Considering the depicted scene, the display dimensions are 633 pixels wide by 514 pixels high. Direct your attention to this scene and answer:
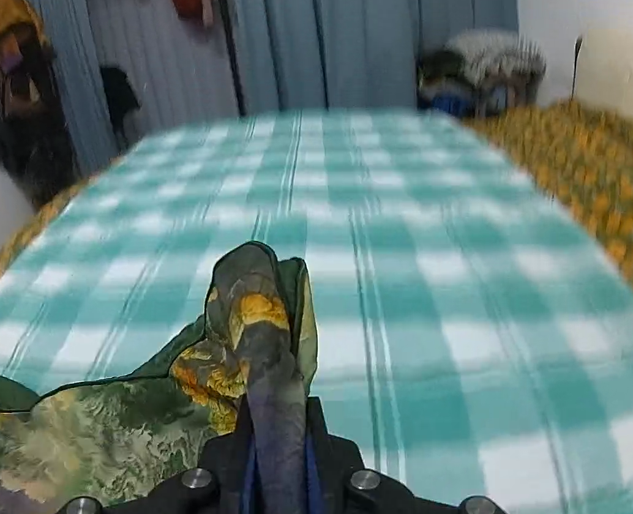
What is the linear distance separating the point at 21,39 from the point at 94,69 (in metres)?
0.736

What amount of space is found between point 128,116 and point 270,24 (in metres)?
1.605

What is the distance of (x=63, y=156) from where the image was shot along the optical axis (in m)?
2.234

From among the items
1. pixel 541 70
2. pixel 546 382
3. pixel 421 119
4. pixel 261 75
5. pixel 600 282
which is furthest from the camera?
pixel 261 75

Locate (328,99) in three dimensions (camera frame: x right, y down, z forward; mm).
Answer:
(99, -1080, 2409)

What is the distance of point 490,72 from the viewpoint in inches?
74.83

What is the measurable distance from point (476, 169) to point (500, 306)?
54.4 cm

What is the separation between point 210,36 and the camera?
2.707 m

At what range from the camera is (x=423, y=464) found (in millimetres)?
285

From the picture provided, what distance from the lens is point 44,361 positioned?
404mm

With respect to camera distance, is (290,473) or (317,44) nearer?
(290,473)

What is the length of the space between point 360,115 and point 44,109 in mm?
2094

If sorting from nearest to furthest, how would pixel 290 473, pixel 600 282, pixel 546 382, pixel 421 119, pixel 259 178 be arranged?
1. pixel 290 473
2. pixel 546 382
3. pixel 600 282
4. pixel 259 178
5. pixel 421 119

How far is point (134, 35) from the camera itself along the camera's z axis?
2.692 metres

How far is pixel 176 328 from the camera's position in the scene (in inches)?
17.96

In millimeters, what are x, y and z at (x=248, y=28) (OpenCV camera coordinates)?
(-414, -1572, 2182)

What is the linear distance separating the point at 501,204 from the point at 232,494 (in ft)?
2.577

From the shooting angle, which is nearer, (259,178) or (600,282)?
(600,282)

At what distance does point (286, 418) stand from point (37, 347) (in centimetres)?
52.3

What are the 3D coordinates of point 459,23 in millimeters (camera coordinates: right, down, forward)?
(1016, -1639, 2100)

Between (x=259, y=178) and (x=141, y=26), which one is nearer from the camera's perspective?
(x=259, y=178)

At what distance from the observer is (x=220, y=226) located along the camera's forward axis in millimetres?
693

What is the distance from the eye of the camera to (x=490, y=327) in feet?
1.403
